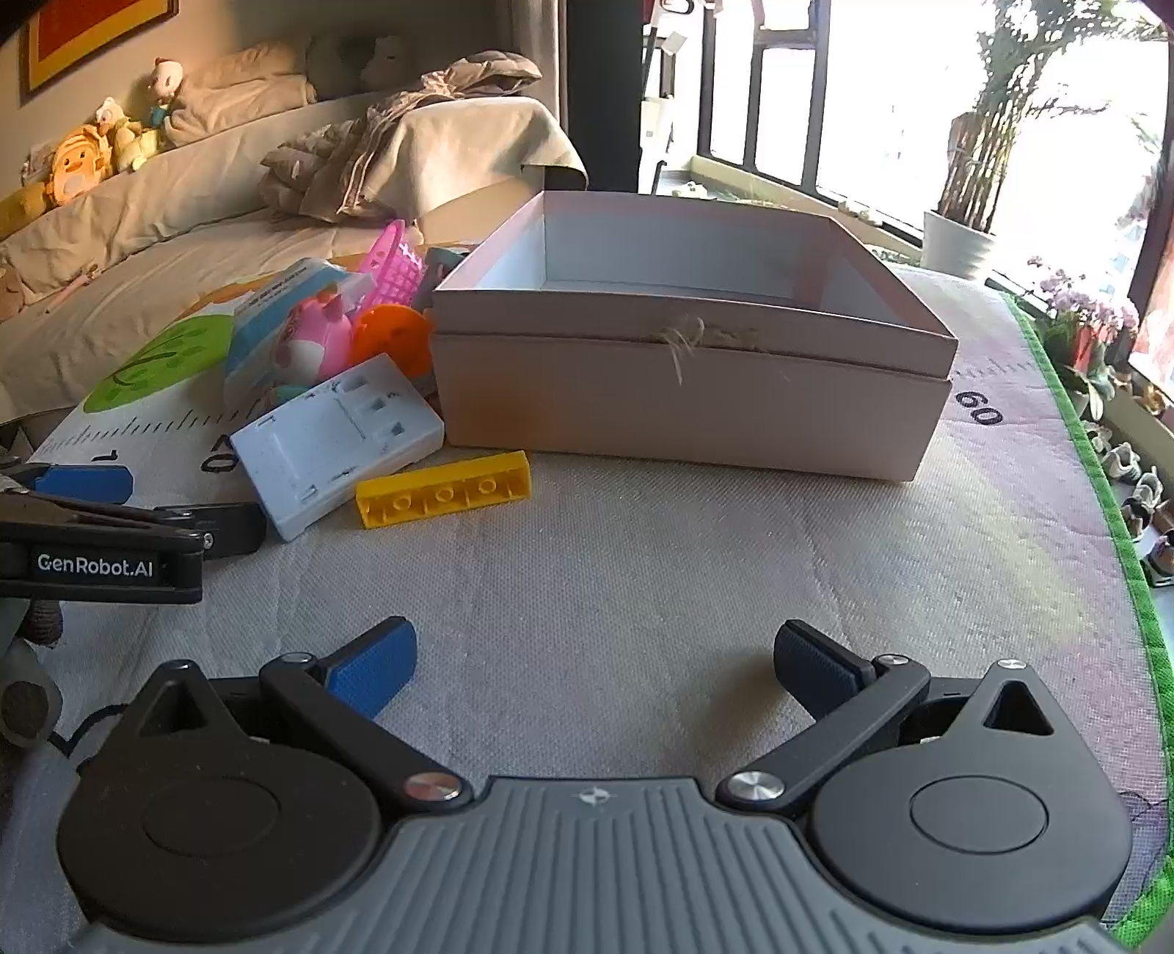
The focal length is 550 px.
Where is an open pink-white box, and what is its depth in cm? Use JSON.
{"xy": [690, 382], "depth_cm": 19.0}
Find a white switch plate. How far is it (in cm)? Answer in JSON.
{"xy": [338, 439], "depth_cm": 18.8}
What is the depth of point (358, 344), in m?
0.21
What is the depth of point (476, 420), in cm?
20.9
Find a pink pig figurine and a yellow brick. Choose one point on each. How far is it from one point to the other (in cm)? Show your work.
Pink pig figurine: at (312, 340), depth ≈ 20.3 cm
Yellow brick: at (444, 487), depth ≈ 18.6 cm
Gap in the image plane ≈ 9.2 cm
Depth gap = 20.3 − 18.6 = 1.7 cm
Total distance = √(gap in the image plane² + depth gap²) = √(9.2² + 1.7²) = 9.4 cm
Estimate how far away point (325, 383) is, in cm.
19.8
